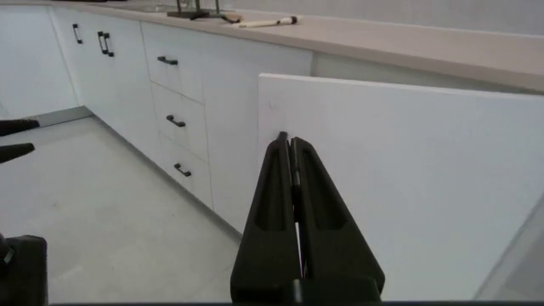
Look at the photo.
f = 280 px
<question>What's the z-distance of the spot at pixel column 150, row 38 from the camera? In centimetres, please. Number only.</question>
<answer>104.6</answer>
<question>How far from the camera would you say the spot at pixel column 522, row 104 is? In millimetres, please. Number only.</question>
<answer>333</answer>
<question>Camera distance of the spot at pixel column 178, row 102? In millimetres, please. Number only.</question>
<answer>1055</answer>
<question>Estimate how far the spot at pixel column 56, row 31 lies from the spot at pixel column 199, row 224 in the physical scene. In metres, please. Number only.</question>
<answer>1.725</answer>
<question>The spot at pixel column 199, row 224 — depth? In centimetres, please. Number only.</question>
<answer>111.8</answer>
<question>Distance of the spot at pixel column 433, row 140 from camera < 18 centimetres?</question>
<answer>no</answer>
